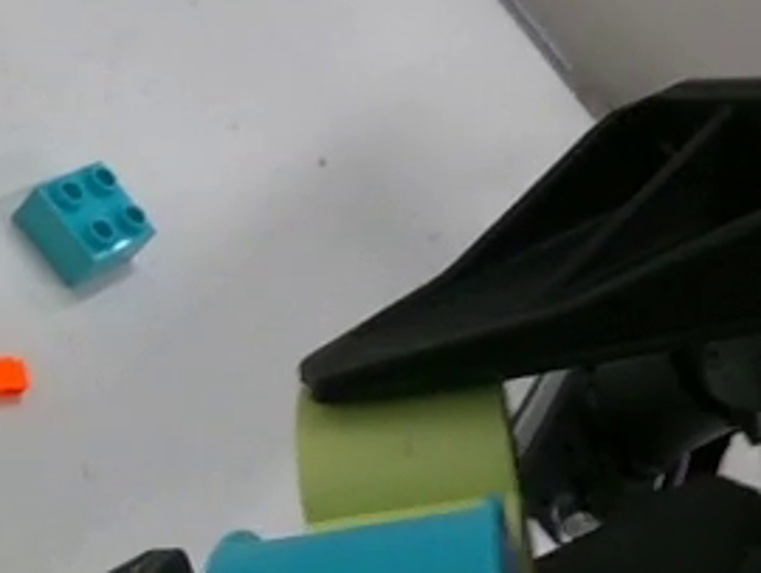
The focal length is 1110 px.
In the camera image, which one lacks the other on its left side: the lime green brick at (398, 458) or the small teal brick at (83, 224)?
the small teal brick

To help a person at the camera spot the lime green brick at (398, 458), should I tell them it's left or right of the small teal brick at (83, 224)?
right

If the small teal brick at (83, 224) and the lime green brick at (398, 458) were towed in a line straight toward the camera, would the lime green brick at (398, 458) be in front?
yes

